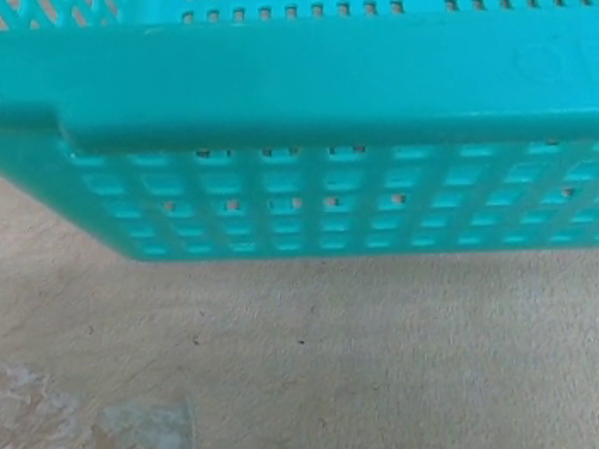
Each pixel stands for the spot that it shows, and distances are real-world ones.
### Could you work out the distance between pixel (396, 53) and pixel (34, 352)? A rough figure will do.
Around 5 inches, point to point.

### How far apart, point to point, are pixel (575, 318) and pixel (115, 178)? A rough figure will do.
Roughly 5 inches in a straight line.

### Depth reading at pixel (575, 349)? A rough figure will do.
6 inches.

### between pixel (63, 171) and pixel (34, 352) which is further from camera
Pixel (34, 352), it's more distant.

